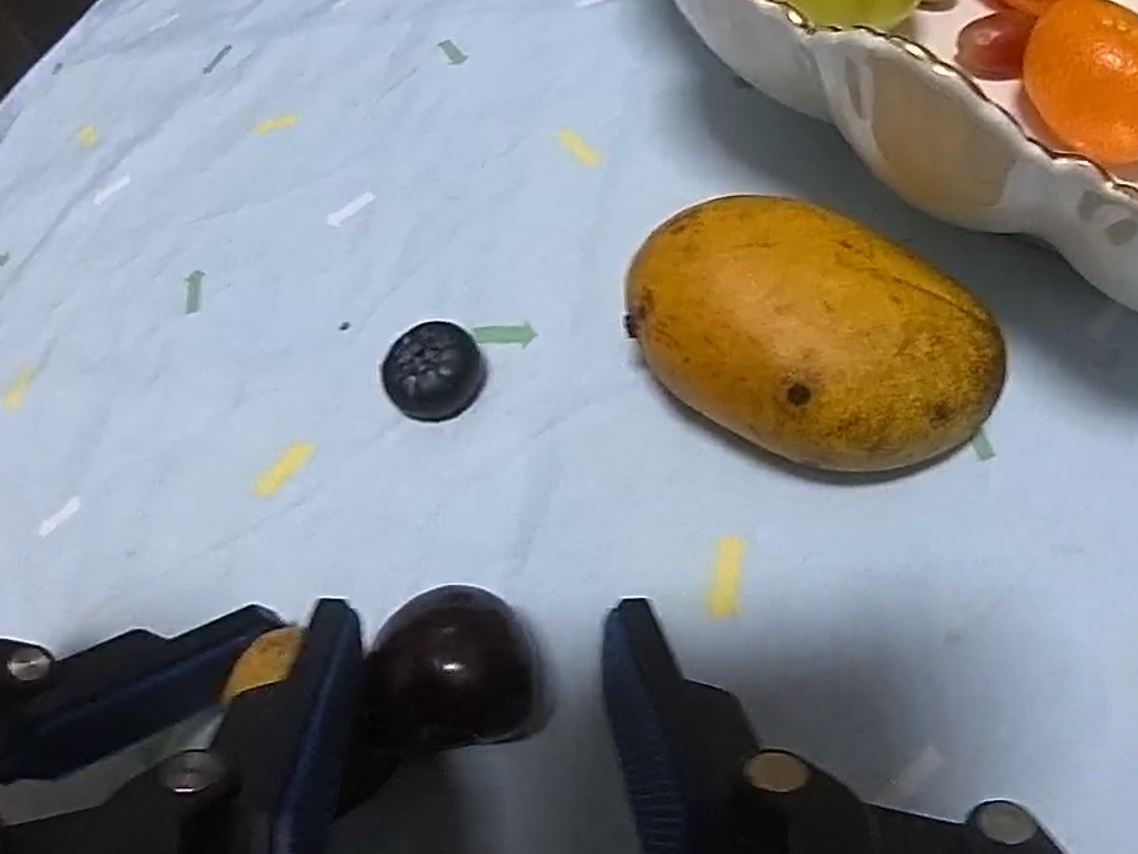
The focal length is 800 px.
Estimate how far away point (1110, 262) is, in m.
0.105
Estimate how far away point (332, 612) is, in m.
0.114
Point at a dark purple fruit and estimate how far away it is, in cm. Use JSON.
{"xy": [455, 666], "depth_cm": 11.8}
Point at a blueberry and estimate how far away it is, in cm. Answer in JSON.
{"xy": [433, 370], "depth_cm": 16.3}
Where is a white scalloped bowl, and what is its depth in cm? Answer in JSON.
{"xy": [959, 170], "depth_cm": 11.2}
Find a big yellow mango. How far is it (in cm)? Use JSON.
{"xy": [816, 331], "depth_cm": 12.3}
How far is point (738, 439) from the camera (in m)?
0.149
